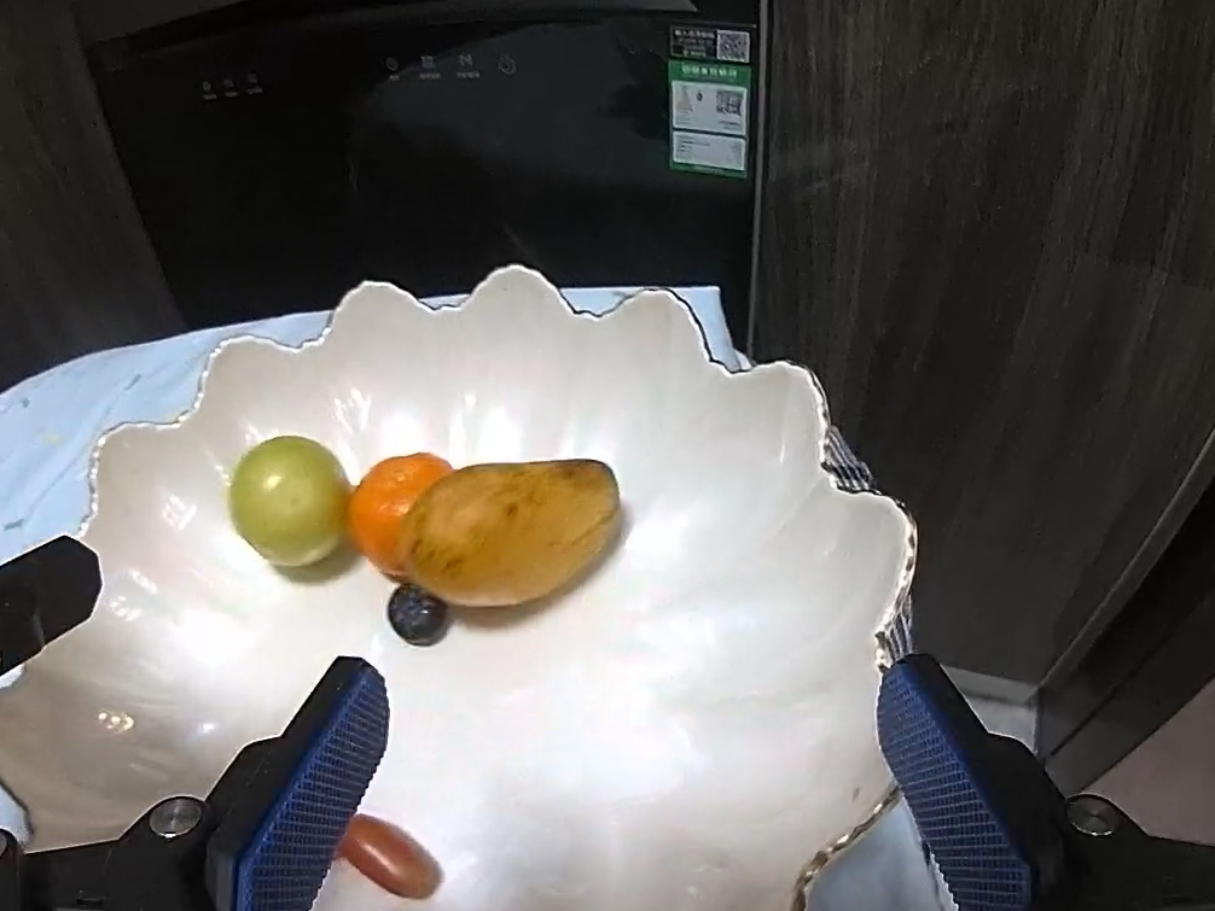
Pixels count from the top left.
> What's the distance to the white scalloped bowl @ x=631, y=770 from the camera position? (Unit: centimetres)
20.7 centimetres.
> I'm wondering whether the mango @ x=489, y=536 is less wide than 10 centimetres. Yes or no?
Yes.
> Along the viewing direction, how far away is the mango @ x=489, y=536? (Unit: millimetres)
214 millimetres.
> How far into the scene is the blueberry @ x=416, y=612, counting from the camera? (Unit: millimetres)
237 millimetres.
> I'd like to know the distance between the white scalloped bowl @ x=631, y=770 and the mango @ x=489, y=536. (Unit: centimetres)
8.1 centimetres.
